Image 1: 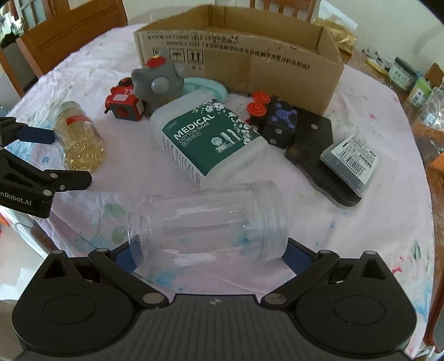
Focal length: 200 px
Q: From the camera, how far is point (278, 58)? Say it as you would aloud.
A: One hundred seventy-four millimetres
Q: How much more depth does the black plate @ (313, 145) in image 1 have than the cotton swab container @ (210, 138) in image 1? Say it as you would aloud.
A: Forty-two millimetres
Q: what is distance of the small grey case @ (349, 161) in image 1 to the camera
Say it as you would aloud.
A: One hundred sixty-two millimetres
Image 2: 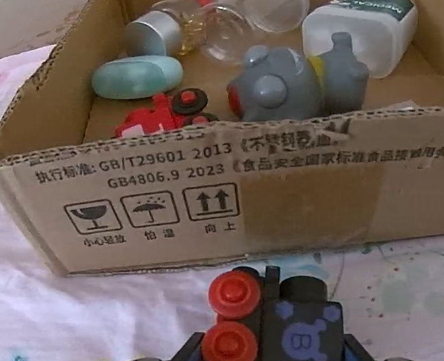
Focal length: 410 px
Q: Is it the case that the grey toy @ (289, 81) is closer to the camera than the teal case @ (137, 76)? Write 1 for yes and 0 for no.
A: 1
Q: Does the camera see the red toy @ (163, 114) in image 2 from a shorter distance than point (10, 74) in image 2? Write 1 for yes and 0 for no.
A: 1
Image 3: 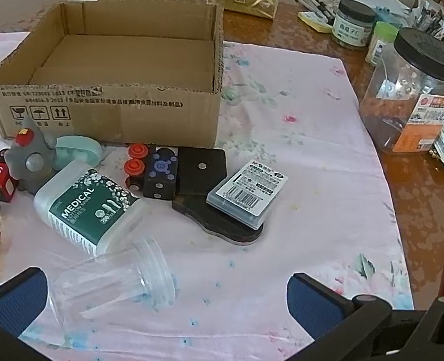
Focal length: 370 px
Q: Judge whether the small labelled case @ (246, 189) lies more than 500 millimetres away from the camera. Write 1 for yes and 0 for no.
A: 0
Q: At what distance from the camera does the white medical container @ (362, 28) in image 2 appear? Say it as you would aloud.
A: Two hundred thirty-eight millimetres
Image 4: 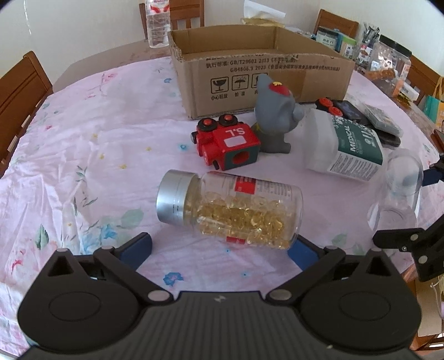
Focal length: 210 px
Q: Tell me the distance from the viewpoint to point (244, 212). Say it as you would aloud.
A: One hundred twenty-two millimetres
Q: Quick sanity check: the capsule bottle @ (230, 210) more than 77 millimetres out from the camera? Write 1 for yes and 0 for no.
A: 1
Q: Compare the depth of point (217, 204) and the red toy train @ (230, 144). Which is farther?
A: The red toy train @ (230, 144)
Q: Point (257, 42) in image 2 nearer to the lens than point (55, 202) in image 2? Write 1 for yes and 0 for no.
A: 0
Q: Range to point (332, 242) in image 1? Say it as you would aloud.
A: One hundred forty-nine millimetres
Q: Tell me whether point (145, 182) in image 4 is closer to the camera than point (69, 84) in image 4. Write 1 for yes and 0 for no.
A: 1
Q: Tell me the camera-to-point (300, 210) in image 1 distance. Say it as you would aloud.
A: One hundred sixty-four millimetres
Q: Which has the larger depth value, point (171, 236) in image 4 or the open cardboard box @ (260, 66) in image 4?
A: The open cardboard box @ (260, 66) in image 4
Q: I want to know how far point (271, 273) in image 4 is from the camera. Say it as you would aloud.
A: One hundred thirty-five millimetres
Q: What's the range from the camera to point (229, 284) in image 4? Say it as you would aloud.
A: One hundred thirty-one millimetres
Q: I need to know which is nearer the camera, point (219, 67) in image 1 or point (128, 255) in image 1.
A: Point (128, 255) in image 1
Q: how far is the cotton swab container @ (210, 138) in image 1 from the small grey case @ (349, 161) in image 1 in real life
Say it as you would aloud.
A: One hundred thirty millimetres
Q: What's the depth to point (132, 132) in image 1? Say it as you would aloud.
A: Two hundred one millimetres
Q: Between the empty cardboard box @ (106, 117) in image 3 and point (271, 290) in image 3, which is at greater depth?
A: The empty cardboard box @ (106, 117) in image 3
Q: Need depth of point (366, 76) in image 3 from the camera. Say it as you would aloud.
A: Five hundred seventy-six millimetres
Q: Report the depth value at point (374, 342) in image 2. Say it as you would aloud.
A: One hundred fifty-two millimetres
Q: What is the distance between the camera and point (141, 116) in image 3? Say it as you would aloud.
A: Three hundred sixty-two millimetres
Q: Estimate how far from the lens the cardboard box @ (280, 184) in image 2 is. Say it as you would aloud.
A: One hundred forty-nine millimetres
